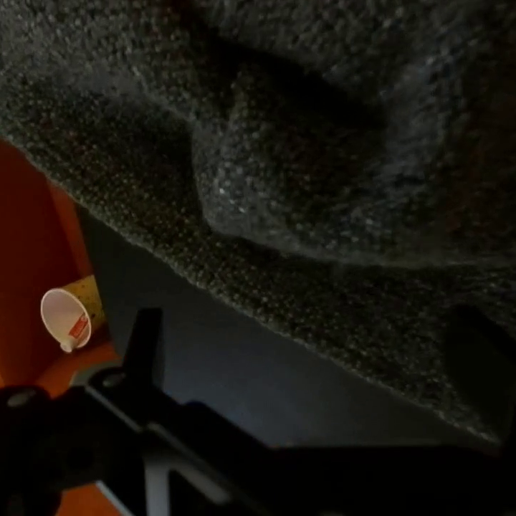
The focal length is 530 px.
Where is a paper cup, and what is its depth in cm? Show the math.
Location: (72, 305)
Endpoints: (64, 287), (85, 345)
Size in the image = √((85 − 64)² + (345 − 287)²) = 62 px
Actual size ≈ 8.6 cm
Depth = focal length × actual size ÷ size in the image = 530 × 8.6 ÷ 62 = 73.5 cm
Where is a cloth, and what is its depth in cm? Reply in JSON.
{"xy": [375, 160], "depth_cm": 13.3}
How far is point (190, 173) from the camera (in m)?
0.190
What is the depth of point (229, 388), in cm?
23.2
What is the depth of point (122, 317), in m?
0.248
